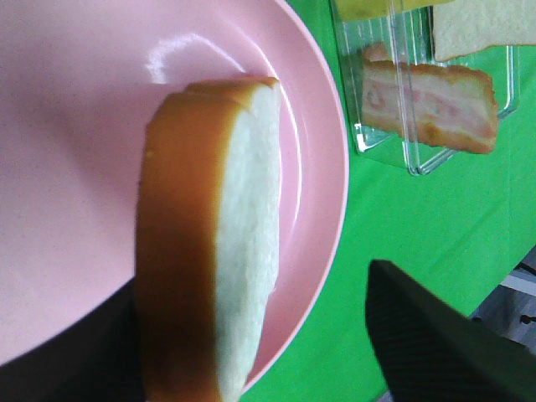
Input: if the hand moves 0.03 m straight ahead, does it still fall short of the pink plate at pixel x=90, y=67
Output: yes
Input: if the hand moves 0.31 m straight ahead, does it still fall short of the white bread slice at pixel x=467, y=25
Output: no
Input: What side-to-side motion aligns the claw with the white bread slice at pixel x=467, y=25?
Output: right by 0.140 m
